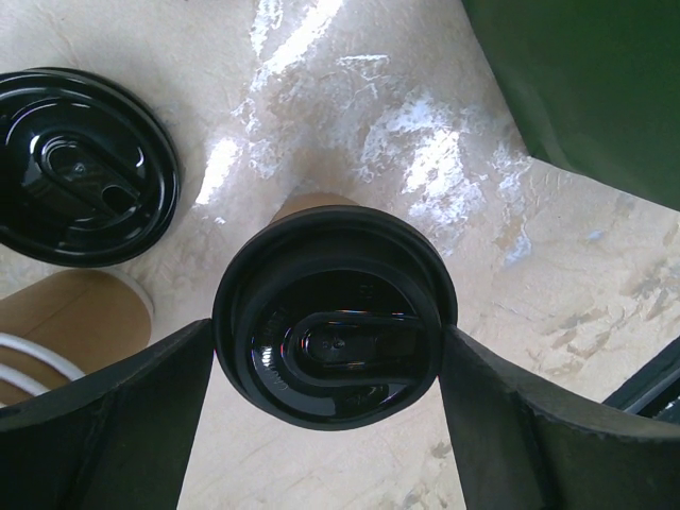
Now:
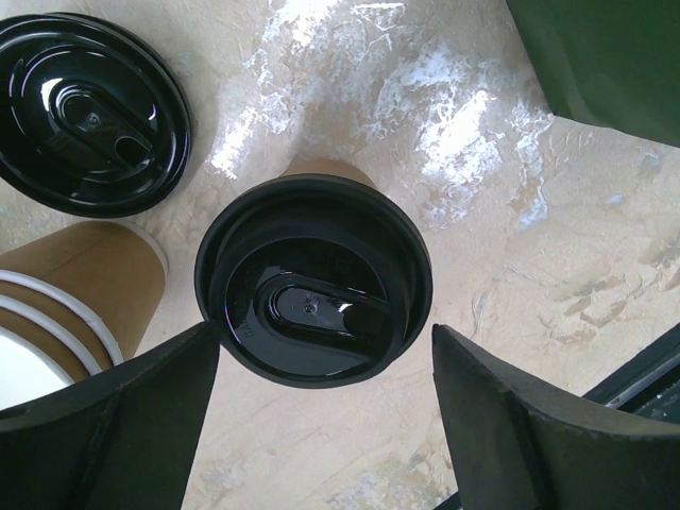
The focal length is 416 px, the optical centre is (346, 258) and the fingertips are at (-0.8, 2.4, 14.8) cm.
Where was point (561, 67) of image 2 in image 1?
[540, 116]
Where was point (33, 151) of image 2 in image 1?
[19, 204]
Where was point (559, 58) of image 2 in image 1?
[537, 108]
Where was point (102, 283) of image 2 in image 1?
[87, 337]
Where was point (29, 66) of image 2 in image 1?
[14, 119]
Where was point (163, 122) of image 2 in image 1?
[150, 170]
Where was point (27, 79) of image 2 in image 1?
[11, 131]
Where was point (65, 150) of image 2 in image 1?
[46, 197]
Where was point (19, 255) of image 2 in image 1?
[1, 311]
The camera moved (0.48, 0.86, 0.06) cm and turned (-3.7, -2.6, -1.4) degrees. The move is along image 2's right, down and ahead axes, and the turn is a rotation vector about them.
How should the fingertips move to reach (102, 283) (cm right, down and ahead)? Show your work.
Same point in image 1: (87, 337)
Lens distortion: small
Corrected for the turn = (87, 337) rotated by (3.7, 2.6, 1.4) degrees = (113, 302)
Parallax in y = 302 - 283 = 19 px
Pixels from centre = 302 - 258 = 44 px
Depth = (focal length · move down - pixels from centre · move ahead) / parallax = (416 · 0.86 - 44 · 0.06) / 19 = (357.76 - 2.64) / 19 = 355.12 / 19 = 18.7 cm
Right of the camera = (x - centre x) · depth / focal length = (102 - 346) · 18.7 / 416 = -11.0 cm
Down from the camera = (y - centre y) · depth / focal length = (283 - 258) · 18.7 / 416 = 1.1 cm
Offset = (right, down, depth) - fingertips = (-11.0, 1.1, 18.7) - (-0.8, 2.4, 14.8) = (-10.2, -1.3, 3.9) cm
Would closing now pinch that exact spot? no
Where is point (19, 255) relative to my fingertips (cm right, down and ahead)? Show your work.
Same point in image 1: (1, 311)
Lens distortion: small
Corrected for the turn = (1, 311) rotated by (3.7, 2.6, 1.4) degrees = (33, 275)
Parallax in y = 275 - 255 = 20 px
Pixels from centre = 275 - 258 = 17 px
Depth = (focal length · move down - pixels from centre · move ahead) / parallax = (416 · 0.86 - 17 · 0.06) / 20 = (357.76 - 1.02) / 20 = 356.74 / 20 = 17.8 cm
Right of the camera ≈ -14.2 cm
Down from the camera ≈ -0.1 cm
Offset = (right, down, depth) - fingertips = (-14.2, -0.1, 17.8) - (-0.8, 2.4, 14.8) = (-13.4, -2.5, 3.0) cm
Would closing now pinch that exact spot? no
